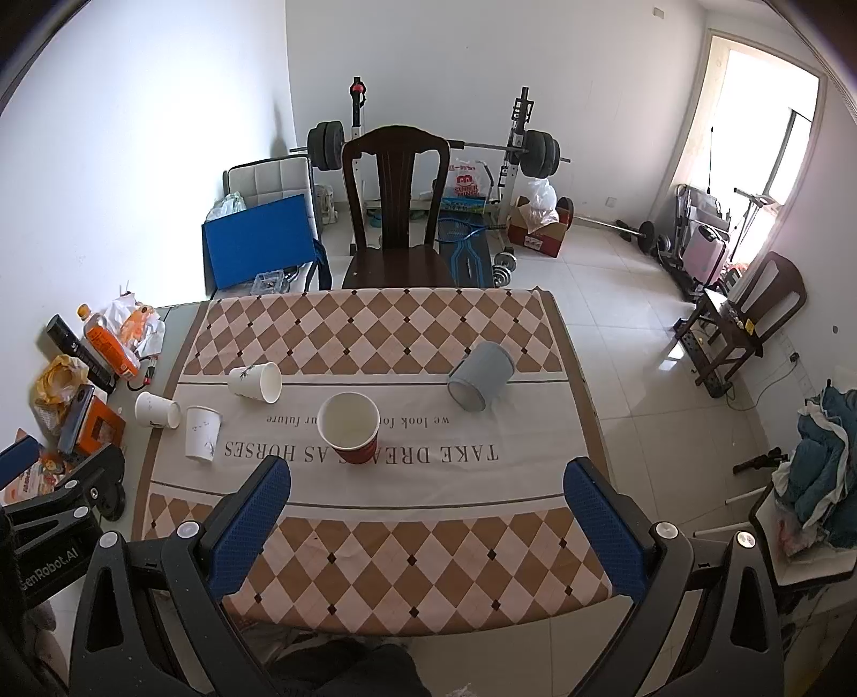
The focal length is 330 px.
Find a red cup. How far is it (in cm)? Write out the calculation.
Pixel: (350, 428)
Edges: (316, 424), (378, 430)
Size in pixels = √((378 − 316)² + (430 − 424)²) = 62 px
Actual size ≈ 9.0 cm
Distance = focal length × actual size ÷ size in pixels = 330 × 9.0 ÷ 62 = 47.9 cm
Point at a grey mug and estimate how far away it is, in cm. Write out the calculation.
Pixel: (481, 383)
Edges: (457, 403), (505, 350)
Size in pixels = √((505 − 457)² + (403 − 350)²) = 72 px
Actual size ≈ 12.2 cm
Distance = focal length × actual size ÷ size in pixels = 330 × 12.2 ÷ 72 = 55.9 cm
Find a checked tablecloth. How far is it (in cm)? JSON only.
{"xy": [407, 557], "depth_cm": 42.7}
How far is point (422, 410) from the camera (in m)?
0.571
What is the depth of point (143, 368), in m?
0.582
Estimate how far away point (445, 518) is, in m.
0.465
